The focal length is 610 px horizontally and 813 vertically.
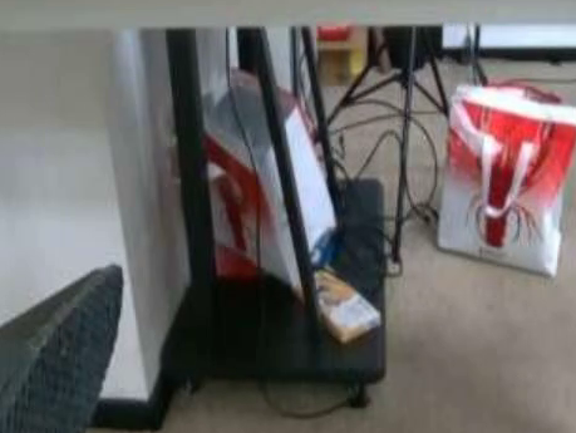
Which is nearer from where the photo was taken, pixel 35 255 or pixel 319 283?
pixel 35 255

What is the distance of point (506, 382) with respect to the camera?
3.861ft

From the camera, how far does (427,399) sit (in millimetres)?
1149

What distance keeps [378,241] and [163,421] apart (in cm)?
58.0

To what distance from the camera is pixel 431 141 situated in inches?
82.74

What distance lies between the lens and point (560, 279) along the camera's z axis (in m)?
1.44

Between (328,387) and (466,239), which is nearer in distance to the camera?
(328,387)

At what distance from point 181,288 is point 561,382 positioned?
0.78 meters

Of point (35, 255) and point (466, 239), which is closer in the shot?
point (35, 255)

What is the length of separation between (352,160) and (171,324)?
3.077ft

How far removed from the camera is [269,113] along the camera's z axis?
40.82 inches

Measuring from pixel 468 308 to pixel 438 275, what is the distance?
5.15 inches

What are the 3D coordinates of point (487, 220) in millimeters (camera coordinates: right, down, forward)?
(485, 9, 1463)

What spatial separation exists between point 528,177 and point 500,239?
0.14 metres

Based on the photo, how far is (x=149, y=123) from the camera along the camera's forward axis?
110.6cm

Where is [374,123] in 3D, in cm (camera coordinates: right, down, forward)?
(31.8, -24.7, 223.3)

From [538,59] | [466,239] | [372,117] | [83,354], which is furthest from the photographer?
[538,59]

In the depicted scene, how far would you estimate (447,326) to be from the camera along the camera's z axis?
52.01 inches

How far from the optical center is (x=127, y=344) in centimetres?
106.8

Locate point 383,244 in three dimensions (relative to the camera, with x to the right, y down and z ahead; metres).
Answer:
(0.224, 0.051, 1.418)

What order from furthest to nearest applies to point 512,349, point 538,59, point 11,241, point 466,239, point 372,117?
point 538,59 → point 372,117 → point 466,239 → point 512,349 → point 11,241

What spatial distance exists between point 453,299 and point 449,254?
176 mm

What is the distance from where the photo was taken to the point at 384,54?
109.30 inches
